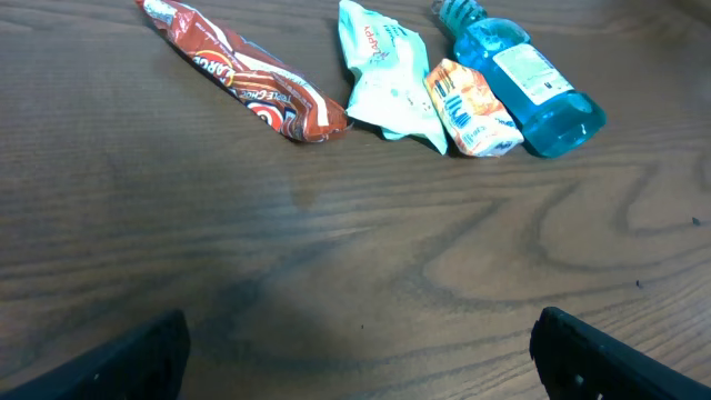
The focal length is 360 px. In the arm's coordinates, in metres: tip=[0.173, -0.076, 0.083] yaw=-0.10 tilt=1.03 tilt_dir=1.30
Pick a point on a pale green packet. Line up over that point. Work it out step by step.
Pale green packet: pixel (383, 48)
Where the gripper would land: (301, 369)
Error right in the picture ~ 0.037 m
Error up in the picture ~ 0.213 m
Picture right, in the arm's axes = (cos(yaw), sin(yaw)) = (cos(-0.10), sin(-0.10)) = (0.995, -0.100)
Picture up, in the arm's axes = (-sin(yaw), cos(yaw)) = (0.100, 0.995)
Move = error right * picture right + error up * picture up = 0.037 * (0.995, -0.100) + 0.213 * (0.100, 0.995) = (0.058, 0.208) m
Goal = tip + move = (0.173, -0.076) + (0.058, 0.208) = (0.231, 0.132) m
Distance to move = sqrt(0.058**2 + 0.208**2) = 0.216 m
Lined up before moving (within 0.02 m)? 0.216 >= 0.02, so no
